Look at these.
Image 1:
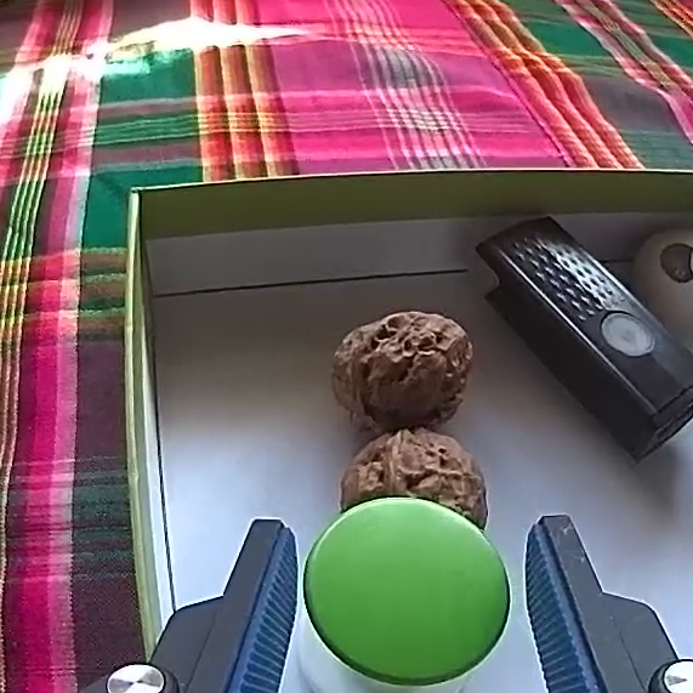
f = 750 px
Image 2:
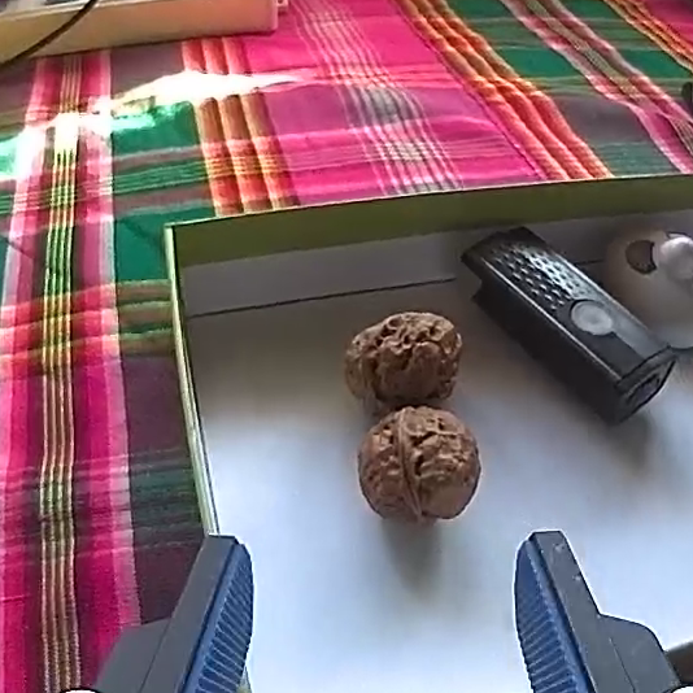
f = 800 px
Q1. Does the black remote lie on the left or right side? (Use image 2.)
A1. right

